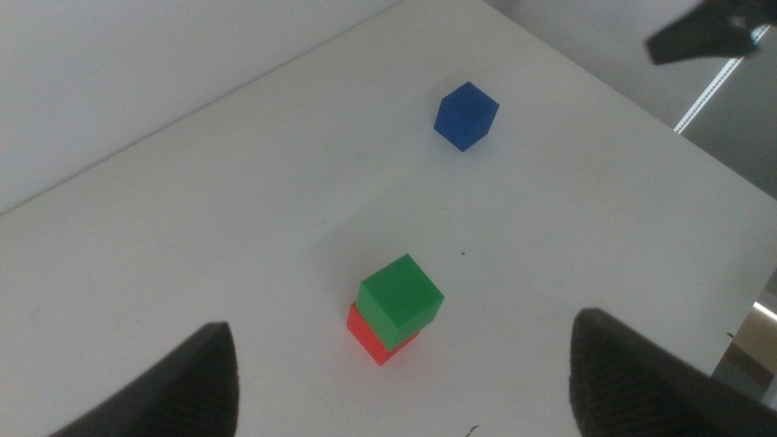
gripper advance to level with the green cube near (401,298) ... 28.6 cm
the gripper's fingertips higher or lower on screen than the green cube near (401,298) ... lower
